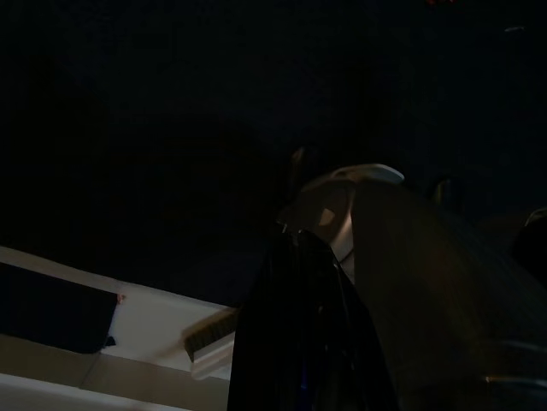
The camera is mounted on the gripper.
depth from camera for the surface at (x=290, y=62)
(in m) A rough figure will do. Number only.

0.57

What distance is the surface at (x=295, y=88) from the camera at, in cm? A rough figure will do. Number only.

58

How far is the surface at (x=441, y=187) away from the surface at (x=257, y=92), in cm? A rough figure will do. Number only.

39

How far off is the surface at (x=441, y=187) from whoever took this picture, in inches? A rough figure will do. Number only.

26

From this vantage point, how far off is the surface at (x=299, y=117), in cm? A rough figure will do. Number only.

60

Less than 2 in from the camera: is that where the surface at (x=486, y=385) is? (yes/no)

No.

